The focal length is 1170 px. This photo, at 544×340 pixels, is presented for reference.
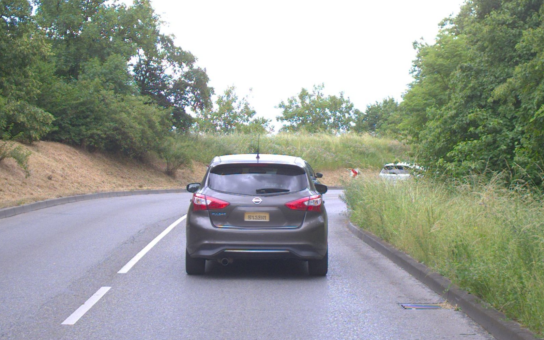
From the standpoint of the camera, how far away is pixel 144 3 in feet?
179

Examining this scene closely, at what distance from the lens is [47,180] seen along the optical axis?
3812 centimetres

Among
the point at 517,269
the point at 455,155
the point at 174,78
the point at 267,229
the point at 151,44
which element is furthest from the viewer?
the point at 174,78

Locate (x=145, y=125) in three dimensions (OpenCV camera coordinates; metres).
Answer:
(-5.26, -1.85, 48.40)

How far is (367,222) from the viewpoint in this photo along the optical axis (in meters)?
23.5

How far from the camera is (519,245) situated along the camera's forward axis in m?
10.7

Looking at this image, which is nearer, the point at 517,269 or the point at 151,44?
the point at 517,269

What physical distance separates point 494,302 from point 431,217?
5295 millimetres

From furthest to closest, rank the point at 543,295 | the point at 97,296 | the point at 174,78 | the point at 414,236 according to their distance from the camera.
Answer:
the point at 174,78, the point at 414,236, the point at 97,296, the point at 543,295

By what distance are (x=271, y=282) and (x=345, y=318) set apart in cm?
301

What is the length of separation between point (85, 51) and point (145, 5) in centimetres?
596

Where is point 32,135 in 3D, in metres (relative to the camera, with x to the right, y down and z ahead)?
(-8.84, -1.26, 42.96)

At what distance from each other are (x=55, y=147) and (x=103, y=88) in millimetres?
4737

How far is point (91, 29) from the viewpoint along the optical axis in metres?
55.7

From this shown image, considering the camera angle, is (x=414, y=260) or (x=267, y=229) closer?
(x=267, y=229)

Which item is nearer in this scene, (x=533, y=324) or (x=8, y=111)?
(x=533, y=324)

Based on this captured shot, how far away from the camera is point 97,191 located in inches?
1445

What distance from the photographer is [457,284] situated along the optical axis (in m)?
12.7

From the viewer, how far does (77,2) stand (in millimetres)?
53307

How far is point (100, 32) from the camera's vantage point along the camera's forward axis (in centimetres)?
5167

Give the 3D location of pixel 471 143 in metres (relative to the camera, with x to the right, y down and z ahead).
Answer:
(4.40, -0.58, 25.82)

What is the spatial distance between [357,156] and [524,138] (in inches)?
1801

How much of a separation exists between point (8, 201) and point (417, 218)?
1268 centimetres
